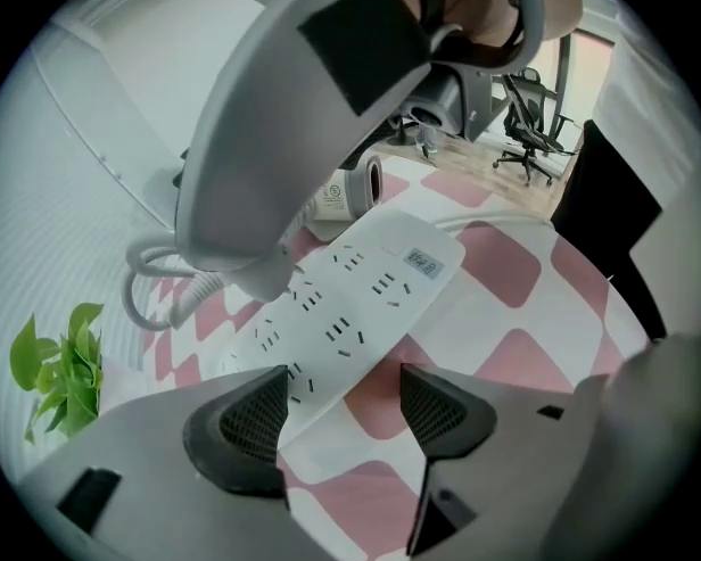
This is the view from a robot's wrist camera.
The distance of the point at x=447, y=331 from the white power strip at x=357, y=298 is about 7.2 cm.
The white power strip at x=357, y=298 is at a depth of 11.1 cm.
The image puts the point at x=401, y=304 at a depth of 10.2 cm.
